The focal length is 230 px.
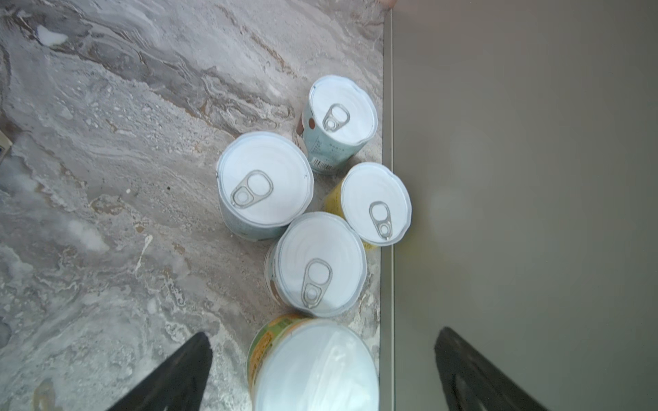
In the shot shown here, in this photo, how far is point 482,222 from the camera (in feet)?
0.552

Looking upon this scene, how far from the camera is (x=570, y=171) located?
12.6 cm

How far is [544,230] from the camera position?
0.432ft

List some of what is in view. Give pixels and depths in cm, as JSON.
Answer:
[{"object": "cabinet wall", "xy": [516, 178], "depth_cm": 15.1}]

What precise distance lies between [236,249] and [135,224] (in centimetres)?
8.3

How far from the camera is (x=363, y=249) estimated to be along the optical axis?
193mm

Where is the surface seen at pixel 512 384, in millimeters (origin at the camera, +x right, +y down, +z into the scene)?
(54, 46, 65)

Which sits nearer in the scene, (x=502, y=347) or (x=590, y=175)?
(x=590, y=175)

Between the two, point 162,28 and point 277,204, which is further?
point 162,28

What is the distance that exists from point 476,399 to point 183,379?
0.094 meters

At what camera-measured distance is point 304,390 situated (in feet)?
0.410

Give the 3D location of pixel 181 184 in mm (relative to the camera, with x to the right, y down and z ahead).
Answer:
(-131, -24, 214)

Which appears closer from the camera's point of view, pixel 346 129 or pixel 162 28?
pixel 346 129

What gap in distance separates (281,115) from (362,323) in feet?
0.771

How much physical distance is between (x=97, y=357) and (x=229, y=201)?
5.51 inches

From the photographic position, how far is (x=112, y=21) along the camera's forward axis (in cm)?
23.3

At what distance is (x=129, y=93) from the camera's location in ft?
0.721

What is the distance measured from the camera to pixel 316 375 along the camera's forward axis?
129 millimetres
